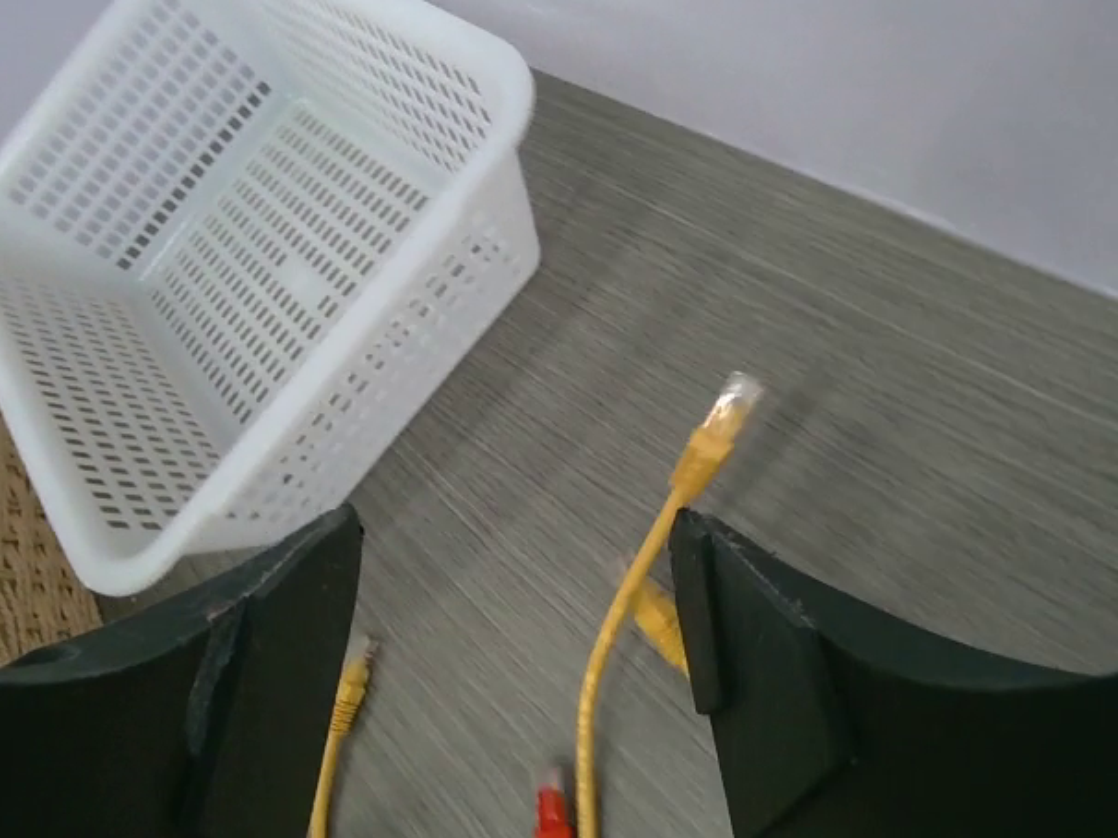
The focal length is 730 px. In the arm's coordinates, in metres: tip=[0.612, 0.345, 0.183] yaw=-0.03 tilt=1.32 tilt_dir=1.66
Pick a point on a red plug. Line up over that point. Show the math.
Red plug: pixel (554, 831)
Going straight down, the gripper lands at: (669, 629)
Gap right in the image: about -0.050 m
Gap up in the image: about -0.067 m
Image right, in the arm's axes = (cos(yaw), sin(yaw)) = (cos(-0.03), sin(-0.03)) = (1.000, -0.030)
Image up, in the arm's axes = (-sin(yaw), cos(yaw)) = (0.030, 1.000)
Move = gap right * image right + gap up * image up = -0.050 * (1.000, -0.030) + (-0.067) * (0.030, 1.000) = (-0.052, -0.066) m
New position = tip + move = (0.612, 0.345) + (-0.052, -0.066) = (0.560, 0.279) m
Length of the move = sqrt((-0.052)^2 + (-0.066)^2) = 0.084 m
Lined up before moving (within 0.02 m)? 0.084 >= 0.02, so no
